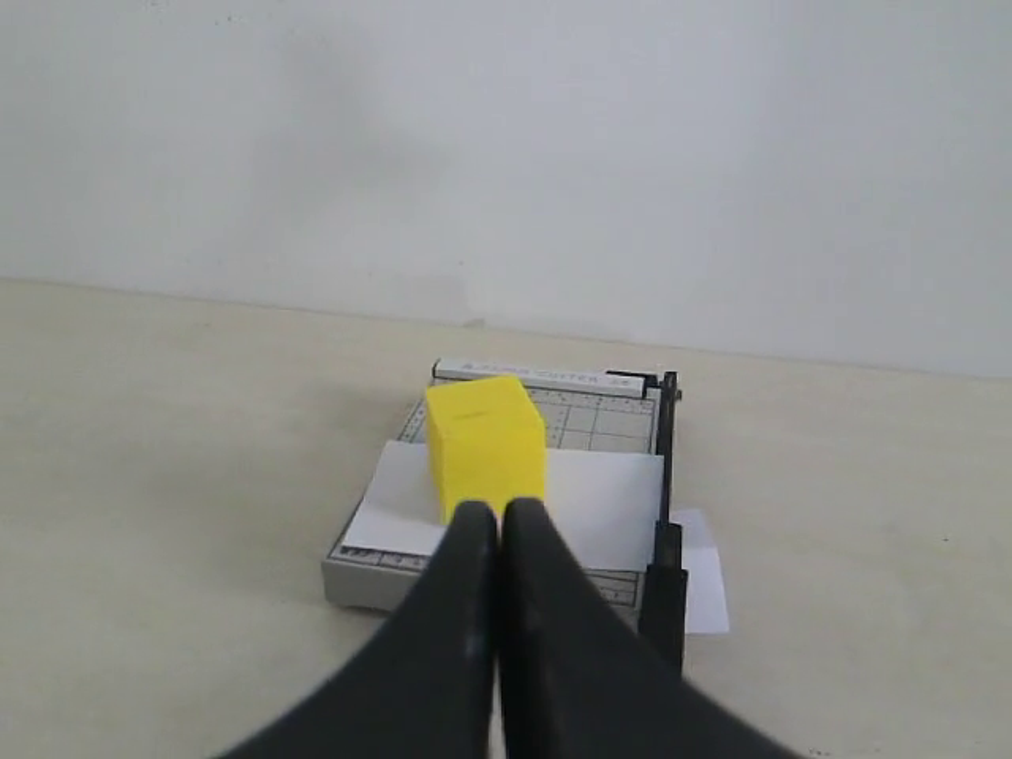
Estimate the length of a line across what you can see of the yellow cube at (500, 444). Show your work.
Actual size ≈ 6.8 cm
Edges: (430, 455), (546, 438)
Size in the image = sqrt((546 - 430)^2 + (455 - 438)^2) = 117 px
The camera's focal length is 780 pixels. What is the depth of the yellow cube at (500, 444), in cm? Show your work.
Distance = focal length * actual size / size in the image = 780 * 6.8 / 117 = 45.3 cm
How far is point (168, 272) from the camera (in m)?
0.827
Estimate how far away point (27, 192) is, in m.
0.821
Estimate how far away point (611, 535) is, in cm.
44.7
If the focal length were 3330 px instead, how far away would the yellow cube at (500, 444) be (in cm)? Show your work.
Distance = focal length * actual size / size in the image = 3330 * 6.8 / 117 = 193.5 cm
